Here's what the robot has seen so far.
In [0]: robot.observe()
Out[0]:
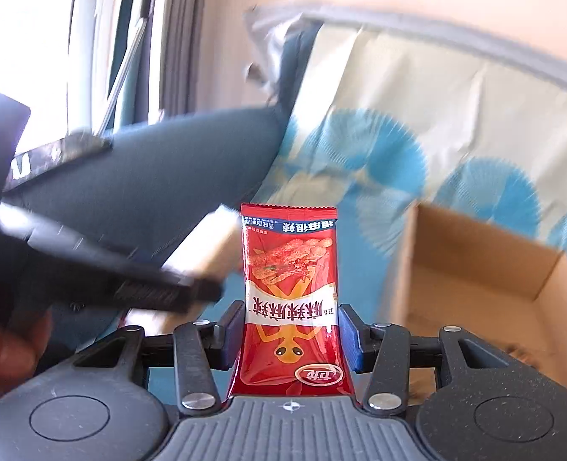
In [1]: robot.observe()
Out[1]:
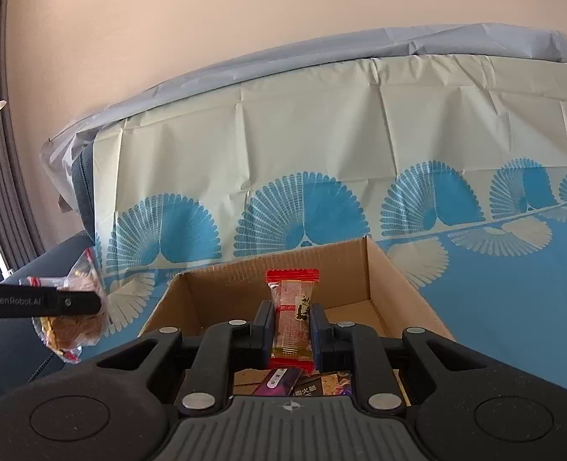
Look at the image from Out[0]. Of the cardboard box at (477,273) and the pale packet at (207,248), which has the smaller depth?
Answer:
the pale packet
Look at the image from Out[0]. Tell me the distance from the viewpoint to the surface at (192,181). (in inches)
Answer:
17.1 inches
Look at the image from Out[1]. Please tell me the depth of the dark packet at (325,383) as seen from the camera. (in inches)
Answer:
11.8 inches
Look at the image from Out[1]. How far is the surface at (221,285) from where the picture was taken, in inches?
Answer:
17.7 inches
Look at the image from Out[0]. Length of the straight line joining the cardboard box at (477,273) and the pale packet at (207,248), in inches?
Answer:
16.6 inches
